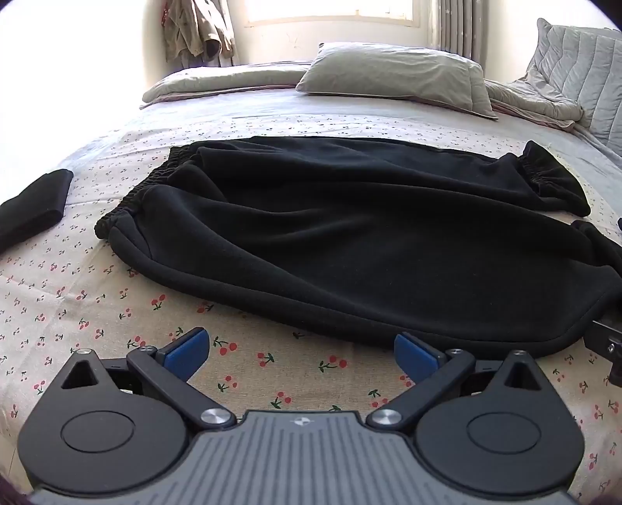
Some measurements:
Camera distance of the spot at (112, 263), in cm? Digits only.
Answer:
27.9
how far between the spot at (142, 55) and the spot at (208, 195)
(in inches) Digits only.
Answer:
87.3
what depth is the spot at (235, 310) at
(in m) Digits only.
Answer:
0.221
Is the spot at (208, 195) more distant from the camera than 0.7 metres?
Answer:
no
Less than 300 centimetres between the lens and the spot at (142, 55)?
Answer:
yes
